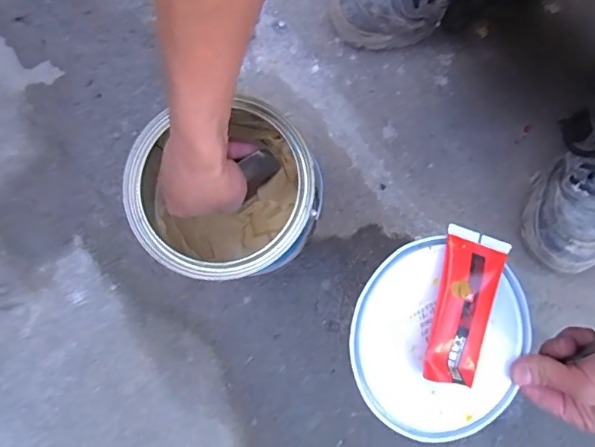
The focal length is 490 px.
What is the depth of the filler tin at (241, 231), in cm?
48.4
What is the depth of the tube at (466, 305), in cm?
37.8
